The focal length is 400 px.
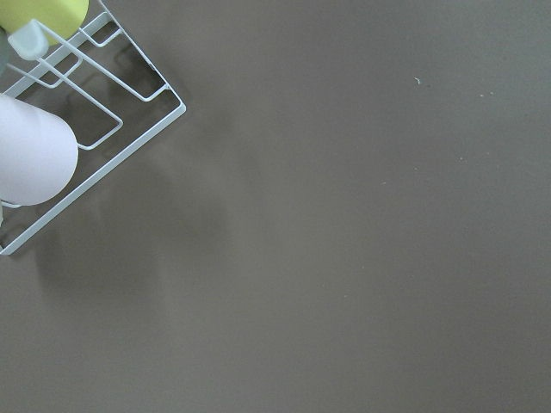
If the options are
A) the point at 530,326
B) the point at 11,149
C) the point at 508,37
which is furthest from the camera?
the point at 508,37

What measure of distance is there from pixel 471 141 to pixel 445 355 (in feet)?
0.658

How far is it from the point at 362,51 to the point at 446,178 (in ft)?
0.494

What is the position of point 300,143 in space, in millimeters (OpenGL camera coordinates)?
(24, 65, -396)

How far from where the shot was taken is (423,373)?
36.2cm

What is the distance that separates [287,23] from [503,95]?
22.2 centimetres

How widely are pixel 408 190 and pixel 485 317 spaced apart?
0.133 meters

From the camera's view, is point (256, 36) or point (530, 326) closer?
point (530, 326)

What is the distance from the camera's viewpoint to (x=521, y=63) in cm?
38.4

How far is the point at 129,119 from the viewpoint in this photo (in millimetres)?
413

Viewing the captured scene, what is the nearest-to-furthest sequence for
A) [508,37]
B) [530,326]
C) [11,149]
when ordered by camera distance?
[11,149], [530,326], [508,37]

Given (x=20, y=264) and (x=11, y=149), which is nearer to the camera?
(x=11, y=149)

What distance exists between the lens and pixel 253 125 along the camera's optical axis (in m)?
0.402

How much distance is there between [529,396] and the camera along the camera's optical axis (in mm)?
351

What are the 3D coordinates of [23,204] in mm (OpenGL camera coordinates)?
(-197, 3, -313)

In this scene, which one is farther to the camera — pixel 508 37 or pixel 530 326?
pixel 508 37

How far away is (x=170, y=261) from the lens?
39.6 centimetres

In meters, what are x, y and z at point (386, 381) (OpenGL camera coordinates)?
(0.100, -0.157, -0.364)

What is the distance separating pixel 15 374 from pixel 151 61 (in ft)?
1.134

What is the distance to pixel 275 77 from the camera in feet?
1.330

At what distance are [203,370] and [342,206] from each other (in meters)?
0.205

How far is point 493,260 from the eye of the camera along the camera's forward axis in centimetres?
36.7

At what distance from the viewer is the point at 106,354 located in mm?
391
